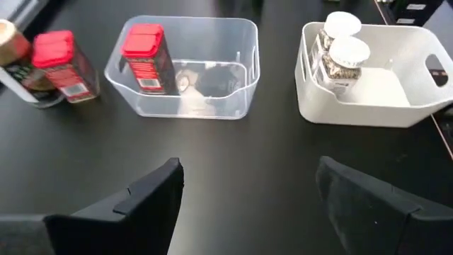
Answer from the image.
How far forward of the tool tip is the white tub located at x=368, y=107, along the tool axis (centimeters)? That'd be 19.8 centimeters.
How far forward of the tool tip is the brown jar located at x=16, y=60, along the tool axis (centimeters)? That'd be 22.3 centimeters.
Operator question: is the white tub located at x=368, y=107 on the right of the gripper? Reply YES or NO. YES
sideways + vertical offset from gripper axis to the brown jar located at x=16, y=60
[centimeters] Go 29.7 centimeters left and 4.1 centimeters up.
